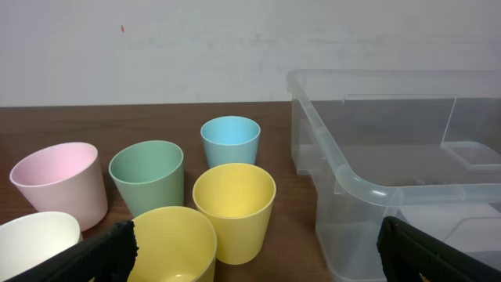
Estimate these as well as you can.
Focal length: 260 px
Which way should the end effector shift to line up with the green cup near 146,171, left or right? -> left
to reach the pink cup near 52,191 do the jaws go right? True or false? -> false
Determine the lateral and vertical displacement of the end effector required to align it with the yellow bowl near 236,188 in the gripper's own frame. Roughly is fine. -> left 0.02 m, down 0.10 m
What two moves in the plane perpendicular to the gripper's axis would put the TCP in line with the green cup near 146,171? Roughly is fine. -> left 0.13 m, down 0.10 m
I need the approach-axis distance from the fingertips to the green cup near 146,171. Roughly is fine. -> approx. 0.19 m
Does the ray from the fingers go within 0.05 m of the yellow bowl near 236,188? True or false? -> false
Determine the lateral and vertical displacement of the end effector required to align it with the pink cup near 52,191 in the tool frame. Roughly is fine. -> left 0.20 m, down 0.08 m
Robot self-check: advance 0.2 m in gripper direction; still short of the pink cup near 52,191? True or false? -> false
